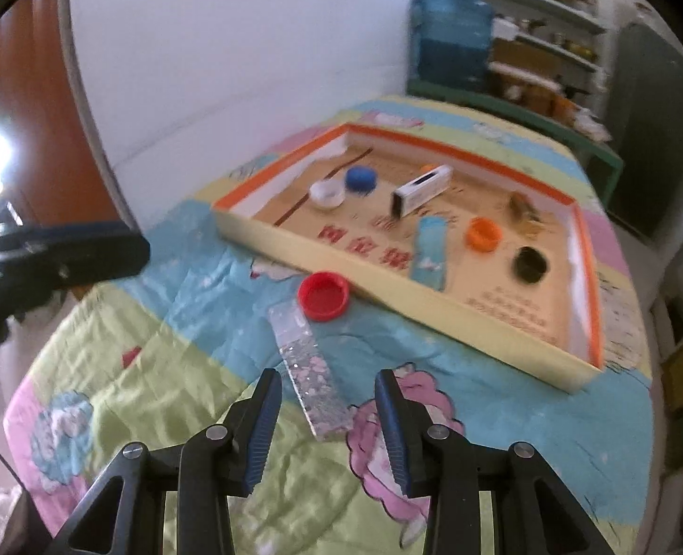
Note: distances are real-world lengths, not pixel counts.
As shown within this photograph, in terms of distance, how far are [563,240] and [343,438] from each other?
0.276 m

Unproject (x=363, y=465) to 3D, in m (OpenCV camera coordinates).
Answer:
(0.011, 0.090, 0.119)

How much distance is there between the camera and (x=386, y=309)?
178mm

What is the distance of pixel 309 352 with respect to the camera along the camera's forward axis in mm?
143

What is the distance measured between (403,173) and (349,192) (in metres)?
0.077

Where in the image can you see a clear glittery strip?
(308, 370)

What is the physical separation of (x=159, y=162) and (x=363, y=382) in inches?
11.04

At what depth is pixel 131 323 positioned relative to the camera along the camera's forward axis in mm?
173

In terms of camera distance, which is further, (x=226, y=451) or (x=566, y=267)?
(x=566, y=267)

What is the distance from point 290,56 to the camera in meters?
0.338

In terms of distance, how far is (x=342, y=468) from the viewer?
0.387 feet

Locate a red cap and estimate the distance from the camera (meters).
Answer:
(324, 295), 0.181 meters

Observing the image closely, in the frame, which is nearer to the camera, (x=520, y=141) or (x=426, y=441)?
(x=426, y=441)

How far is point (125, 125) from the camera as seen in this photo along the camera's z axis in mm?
187

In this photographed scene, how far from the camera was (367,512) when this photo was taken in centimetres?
10.2

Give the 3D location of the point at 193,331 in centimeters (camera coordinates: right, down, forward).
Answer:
(-9.7, 3.4, 17.0)

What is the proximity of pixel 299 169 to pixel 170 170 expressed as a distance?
0.463 ft

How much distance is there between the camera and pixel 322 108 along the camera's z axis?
0.463m

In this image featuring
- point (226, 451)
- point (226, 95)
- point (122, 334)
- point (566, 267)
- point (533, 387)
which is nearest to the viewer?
point (226, 451)
